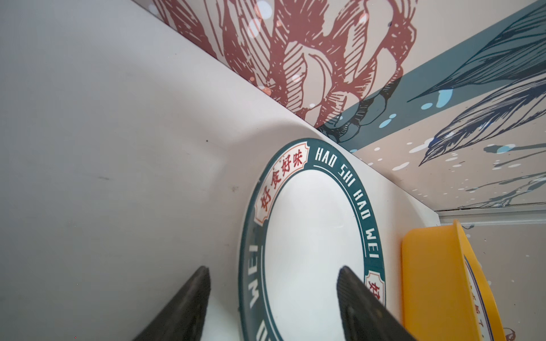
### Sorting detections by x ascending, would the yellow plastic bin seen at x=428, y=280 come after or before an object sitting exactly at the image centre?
after

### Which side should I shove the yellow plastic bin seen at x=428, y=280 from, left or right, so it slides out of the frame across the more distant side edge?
right

